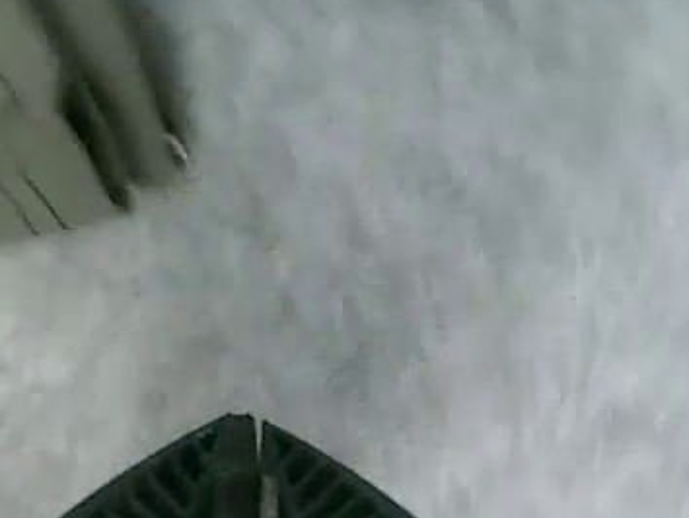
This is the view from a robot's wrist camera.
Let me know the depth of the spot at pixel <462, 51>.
Depth: 7.0 in.
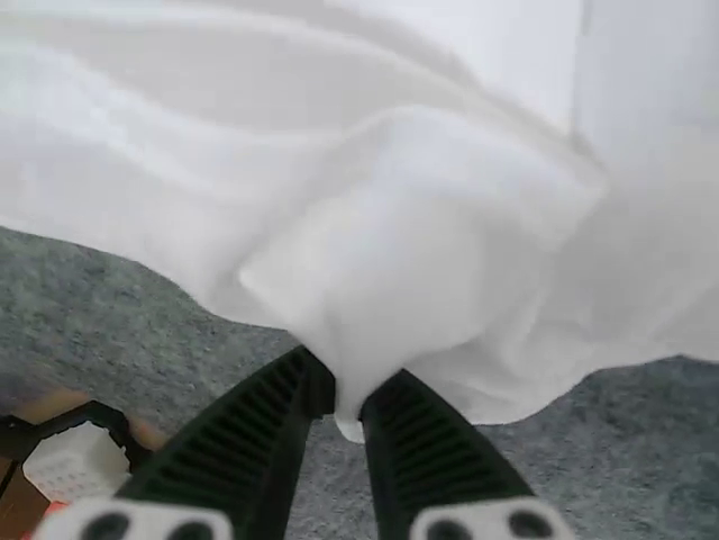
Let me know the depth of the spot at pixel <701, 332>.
Depth: 4.5 in.
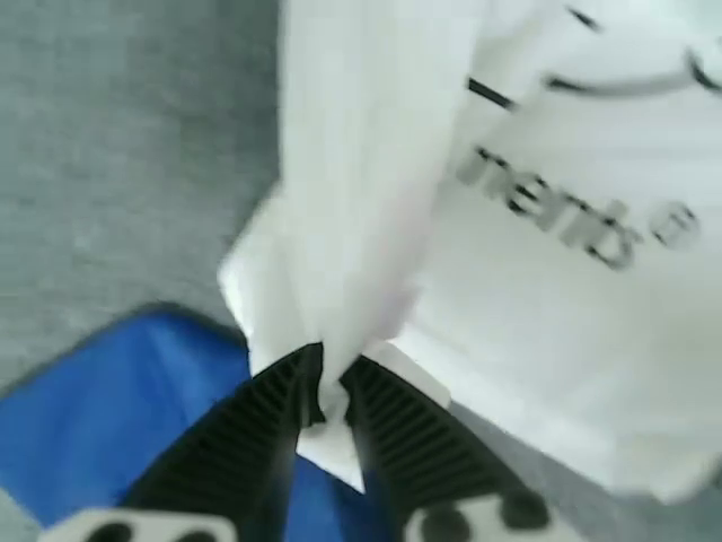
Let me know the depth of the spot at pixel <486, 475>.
Depth: 3.4 in.
